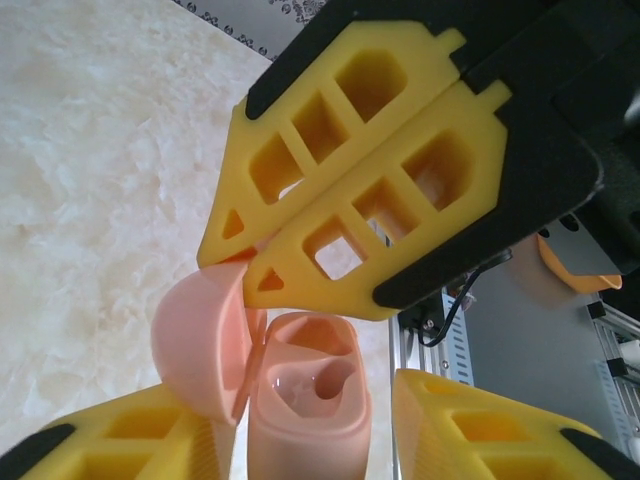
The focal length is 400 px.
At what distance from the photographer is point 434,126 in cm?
6.3

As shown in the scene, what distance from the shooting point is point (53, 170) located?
1.067 feet

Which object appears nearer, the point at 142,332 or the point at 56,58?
the point at 142,332

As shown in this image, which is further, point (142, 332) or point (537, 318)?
point (537, 318)

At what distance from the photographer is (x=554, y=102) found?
0.06 metres

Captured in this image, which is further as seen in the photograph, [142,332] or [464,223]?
[142,332]

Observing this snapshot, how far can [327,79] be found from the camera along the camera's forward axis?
7.0cm

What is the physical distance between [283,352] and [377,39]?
0.198 feet

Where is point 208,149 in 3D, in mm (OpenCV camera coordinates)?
(-114, -102, 426)

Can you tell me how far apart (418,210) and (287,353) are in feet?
0.12

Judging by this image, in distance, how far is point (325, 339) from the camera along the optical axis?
0.09 meters

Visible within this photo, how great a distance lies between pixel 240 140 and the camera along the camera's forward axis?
0.08m

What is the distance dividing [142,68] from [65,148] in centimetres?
14.4

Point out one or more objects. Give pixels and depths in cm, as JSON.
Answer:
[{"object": "pale pink charging case", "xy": [305, 399], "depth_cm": 7.2}]

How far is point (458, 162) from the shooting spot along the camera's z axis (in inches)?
2.59

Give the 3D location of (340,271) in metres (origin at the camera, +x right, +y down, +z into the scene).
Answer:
(0.031, 0.032, 0.448)

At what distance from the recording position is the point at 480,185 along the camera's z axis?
0.06m

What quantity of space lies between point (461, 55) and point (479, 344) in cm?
52.9
